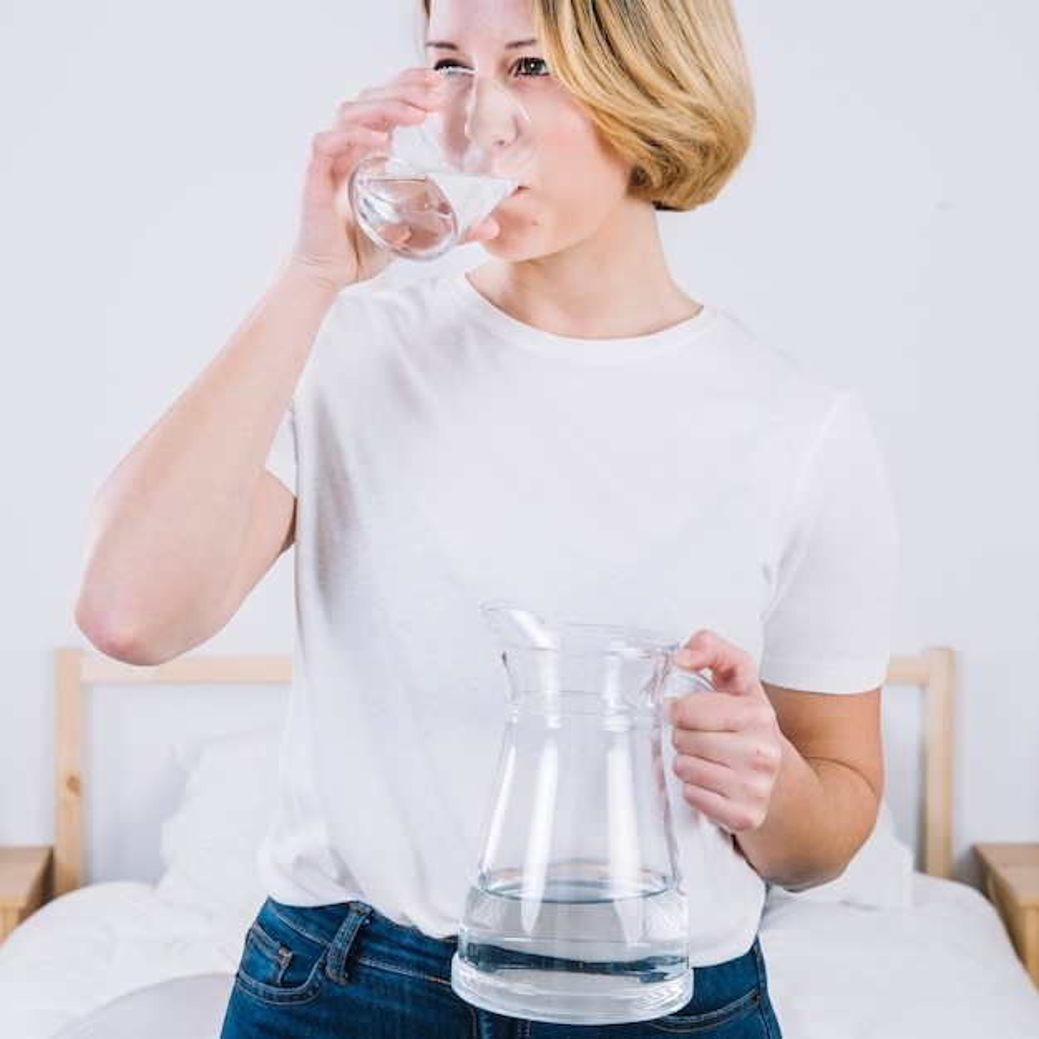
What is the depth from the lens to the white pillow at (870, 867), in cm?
254.9
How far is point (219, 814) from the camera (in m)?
2.643
